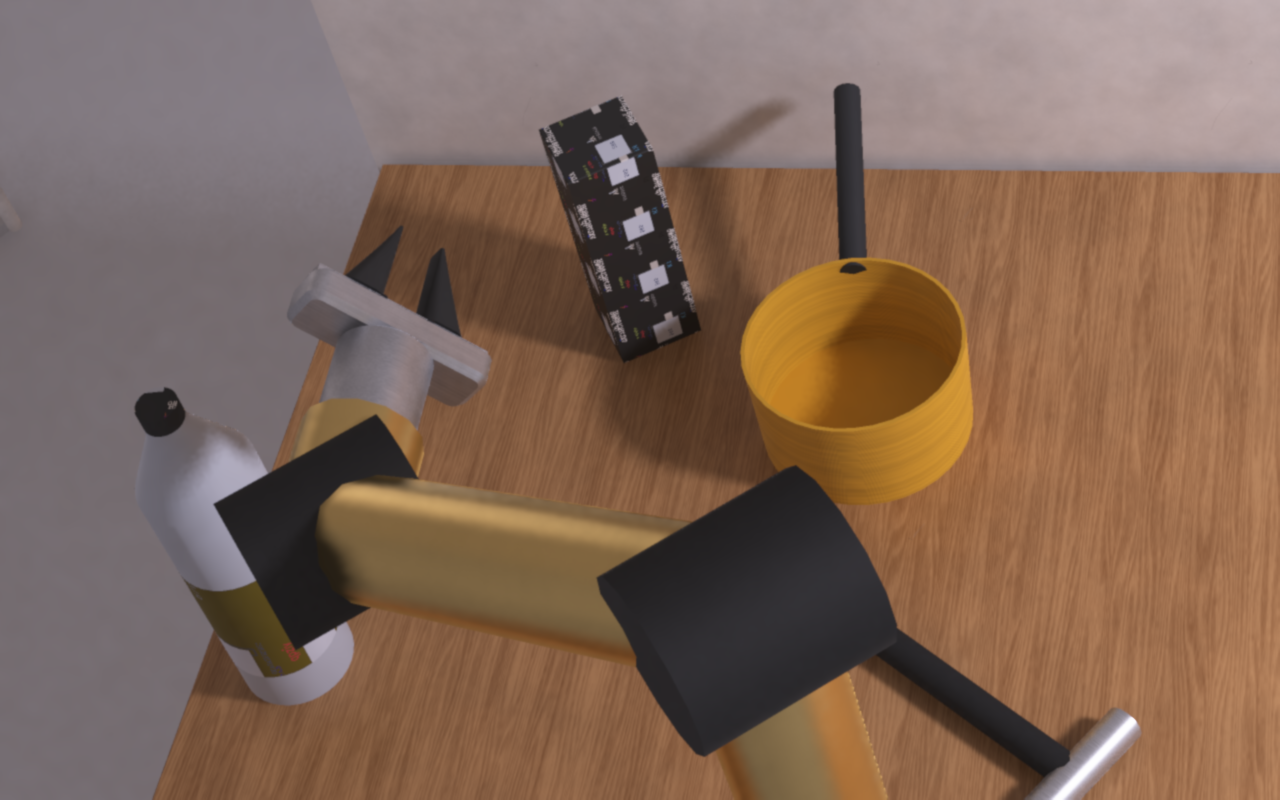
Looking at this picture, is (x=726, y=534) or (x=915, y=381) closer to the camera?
(x=726, y=534)

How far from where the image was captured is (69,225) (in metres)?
3.43

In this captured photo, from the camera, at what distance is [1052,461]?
1743 mm

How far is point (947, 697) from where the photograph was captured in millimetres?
1609

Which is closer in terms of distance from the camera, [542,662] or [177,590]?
[542,662]

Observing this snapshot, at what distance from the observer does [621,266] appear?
1.81m

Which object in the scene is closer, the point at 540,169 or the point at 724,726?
the point at 724,726

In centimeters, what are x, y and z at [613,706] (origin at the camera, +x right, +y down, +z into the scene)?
(-1.9, 22.4, 168.2)

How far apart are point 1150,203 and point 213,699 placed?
0.85m

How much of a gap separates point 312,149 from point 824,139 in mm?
1611

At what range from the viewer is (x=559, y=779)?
1652 millimetres

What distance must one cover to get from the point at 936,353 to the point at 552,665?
39.5 cm

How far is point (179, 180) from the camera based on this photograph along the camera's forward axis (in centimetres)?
344.7

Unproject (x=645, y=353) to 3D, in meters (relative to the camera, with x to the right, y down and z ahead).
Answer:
(0.004, -0.038, 1.887)

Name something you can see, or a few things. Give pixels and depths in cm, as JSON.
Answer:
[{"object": "hammer", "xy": [1015, 729], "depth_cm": 157.7}, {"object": "box", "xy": [621, 227], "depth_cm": 177.6}]

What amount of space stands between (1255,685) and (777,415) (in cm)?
38.9

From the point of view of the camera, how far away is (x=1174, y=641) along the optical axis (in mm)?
1625

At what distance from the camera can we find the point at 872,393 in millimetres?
1812
